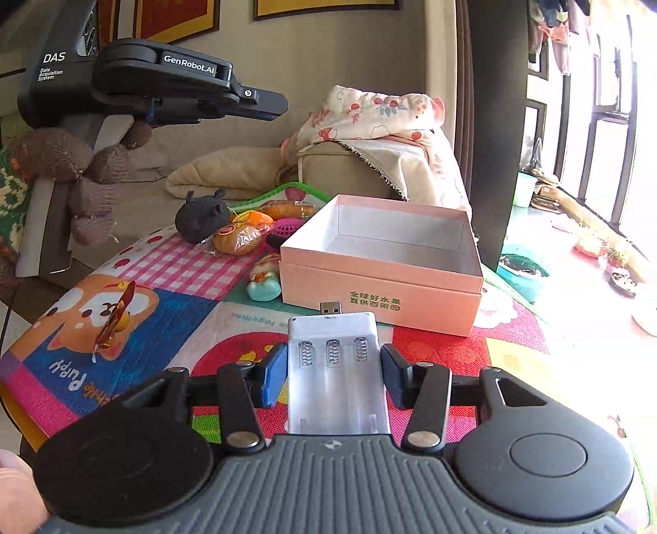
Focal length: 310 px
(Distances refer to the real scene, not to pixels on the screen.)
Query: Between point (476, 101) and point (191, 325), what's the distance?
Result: Point (476, 101) and point (191, 325) are 99.2 cm apart.
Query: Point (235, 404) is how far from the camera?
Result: The depth of point (235, 404) is 6.9 cm.
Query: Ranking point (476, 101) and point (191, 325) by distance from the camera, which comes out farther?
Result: Ranking point (476, 101) and point (191, 325) by depth, the farther comes out as point (476, 101).
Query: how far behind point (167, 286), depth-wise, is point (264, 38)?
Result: With point (167, 286) set to zero depth, point (264, 38) sits at 76.7 cm.
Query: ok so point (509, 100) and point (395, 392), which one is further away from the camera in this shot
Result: Comparing point (395, 392) and point (509, 100), the more distant object is point (509, 100).
